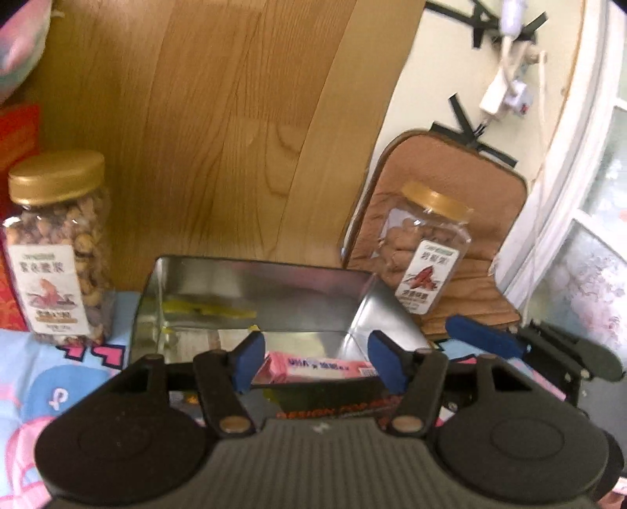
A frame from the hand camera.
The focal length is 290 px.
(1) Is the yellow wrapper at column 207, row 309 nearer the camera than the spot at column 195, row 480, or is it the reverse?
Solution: The spot at column 195, row 480
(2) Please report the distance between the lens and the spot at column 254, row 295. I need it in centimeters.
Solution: 26.0 centimetres
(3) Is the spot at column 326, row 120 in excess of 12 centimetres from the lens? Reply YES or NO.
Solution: YES
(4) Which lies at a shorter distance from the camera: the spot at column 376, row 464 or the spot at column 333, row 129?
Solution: The spot at column 376, row 464
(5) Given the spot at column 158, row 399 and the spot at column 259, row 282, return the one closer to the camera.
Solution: The spot at column 158, row 399
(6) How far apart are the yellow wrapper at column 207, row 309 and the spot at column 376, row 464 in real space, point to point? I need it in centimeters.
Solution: 23.5 centimetres
